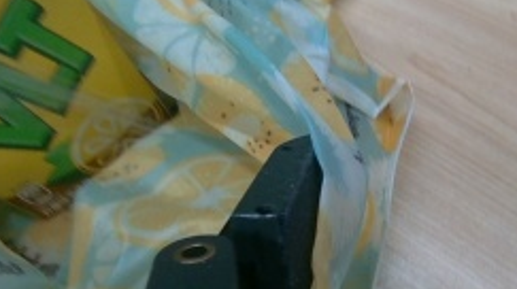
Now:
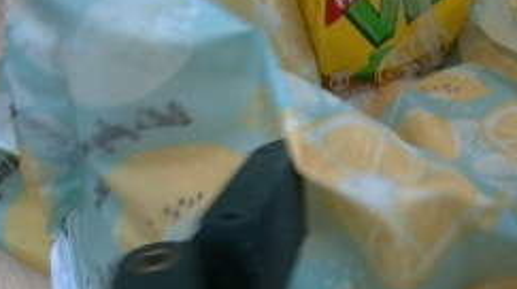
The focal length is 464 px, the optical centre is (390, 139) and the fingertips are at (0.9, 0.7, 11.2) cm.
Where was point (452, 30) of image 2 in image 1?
[141, 94]
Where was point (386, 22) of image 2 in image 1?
[27, 126]
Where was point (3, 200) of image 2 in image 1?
out of view
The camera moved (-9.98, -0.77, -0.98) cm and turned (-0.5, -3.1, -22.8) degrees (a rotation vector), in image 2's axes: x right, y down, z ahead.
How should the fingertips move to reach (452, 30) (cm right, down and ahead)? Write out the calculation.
In image 1: (141, 94)
Lens distortion: small
Without the rotation = (141, 94) rotated by (0.5, 3.1, 22.8) degrees = (208, 5)
Disparity in x = 208 − 452 = -244 px
Pixels from centre = 208 − 390 = -182 px
Depth = (focal length × move right − pixels from centre × move ahead) ÷ disparity = (464 × (-9.98) − (-182) × (-0.98)) ÷ (-244) = (-4630.72 − 178.36) ÷ (-244) = -4809.08 ÷ (-244) = 19.7 cm
Right of the camera = (x − centre x) × depth ÷ focal length = (452 − 390) × 19.7 ÷ 464 = 2.6 cm
Down from the camera = (y − centre y) × depth ÷ focal length = (30 − 139) × 19.7 ÷ 464 = -4.6 cm
Offset = (right, down, depth) − fingertips = (2.6, -4.6, 19.7) − (0.9, 0.7, 11.2) = (1.7, -5.3, 8.5) cm
Between the fingers? no
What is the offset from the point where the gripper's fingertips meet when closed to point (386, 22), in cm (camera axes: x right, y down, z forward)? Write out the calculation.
In image 1: (27, 126)
Lens distortion: small
Without the rotation = (27, 126) rotated by (0.5, 3.1, 22.8) degrees = (97, -7)
Disparity in x = 97 − 386 = -289 px
Pixels from centre = 97 − 390 = -293 px
Depth = (focal length × move right − pixels from centre × move ahead) ÷ disparity = (464 × (-9.98) − (-293) × (-0.98)) ÷ (-289) = (-4630.72 − 287.14) ÷ (-289) = -4917.86 ÷ (-289) = 17.0 cm
Right of the camera = (x − centre x) × depth ÷ focal length = (386 − 390) × 17.0 ÷ 464 = -0.1 cm
Down from the camera = (y − centre y) × depth ÷ focal length = (22 − 139) × 17.0 ÷ 464 = -4.3 cm
Offset = (right, down, depth) − fingertips = (-0.1, -4.3, 17.0) − (0.9, 0.7, 11.2) = (-1.0, -5.0, 5.8) cm
Between the fingers? no
